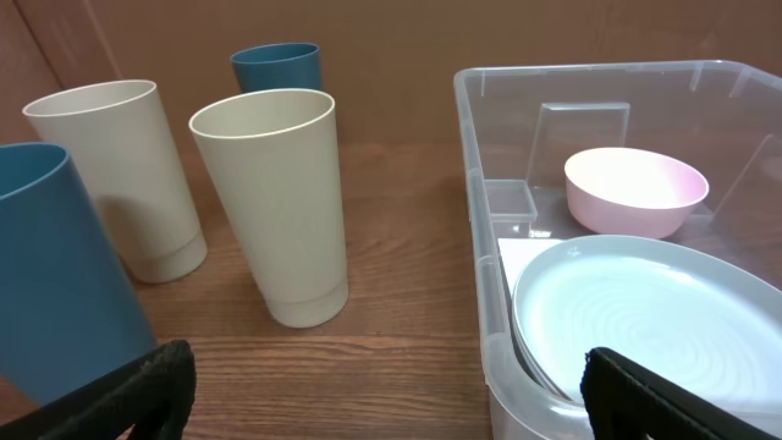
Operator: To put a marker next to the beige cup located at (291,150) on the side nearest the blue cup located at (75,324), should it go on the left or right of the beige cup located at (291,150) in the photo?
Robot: Left
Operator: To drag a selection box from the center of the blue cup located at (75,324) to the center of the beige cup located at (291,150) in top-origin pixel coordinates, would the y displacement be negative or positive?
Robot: Negative
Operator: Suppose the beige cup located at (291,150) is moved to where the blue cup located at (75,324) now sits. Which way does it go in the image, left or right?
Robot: Left
